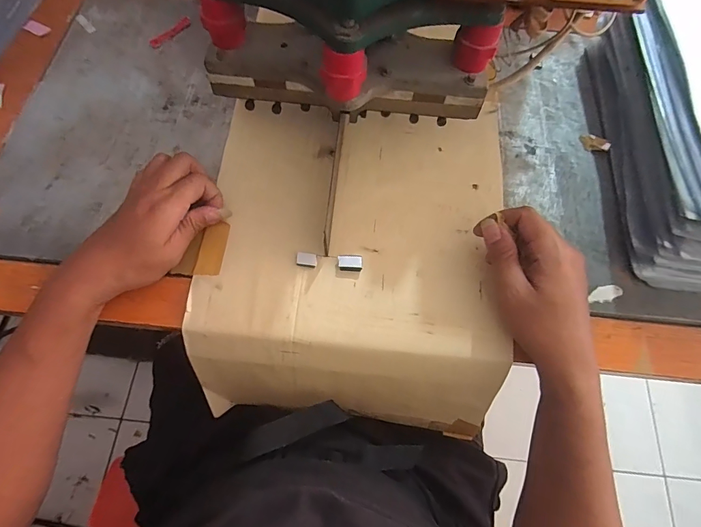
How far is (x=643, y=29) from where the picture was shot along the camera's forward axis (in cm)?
39.5

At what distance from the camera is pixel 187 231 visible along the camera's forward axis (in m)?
0.36

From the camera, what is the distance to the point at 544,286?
305 millimetres

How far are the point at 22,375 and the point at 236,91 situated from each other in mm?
308

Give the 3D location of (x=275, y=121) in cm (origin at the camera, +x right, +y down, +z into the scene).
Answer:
(-8.6, -16.4, 43.9)

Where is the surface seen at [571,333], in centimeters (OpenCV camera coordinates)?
(17.5, 5.6, 30.3)

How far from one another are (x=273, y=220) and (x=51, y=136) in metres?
0.28

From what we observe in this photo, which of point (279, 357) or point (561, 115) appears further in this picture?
point (561, 115)

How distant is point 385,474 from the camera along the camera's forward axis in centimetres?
36.3

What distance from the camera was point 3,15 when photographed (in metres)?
0.47

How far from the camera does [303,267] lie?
0.37 m

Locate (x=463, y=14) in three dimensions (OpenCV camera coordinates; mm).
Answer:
(89, -196, 302)

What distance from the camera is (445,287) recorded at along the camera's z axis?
37.3 cm

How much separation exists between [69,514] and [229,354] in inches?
40.76

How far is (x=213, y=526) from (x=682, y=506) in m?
1.72

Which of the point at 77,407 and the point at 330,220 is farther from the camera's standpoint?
the point at 77,407

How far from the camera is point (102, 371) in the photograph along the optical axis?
1.08 meters

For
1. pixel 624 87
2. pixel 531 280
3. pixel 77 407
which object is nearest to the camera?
pixel 531 280

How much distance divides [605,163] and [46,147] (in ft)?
2.06

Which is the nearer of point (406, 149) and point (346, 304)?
point (346, 304)

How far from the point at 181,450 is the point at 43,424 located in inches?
6.42

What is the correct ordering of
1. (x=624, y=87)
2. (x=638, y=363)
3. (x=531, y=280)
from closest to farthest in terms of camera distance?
(x=531, y=280) < (x=638, y=363) < (x=624, y=87)

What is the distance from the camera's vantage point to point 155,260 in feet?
1.11
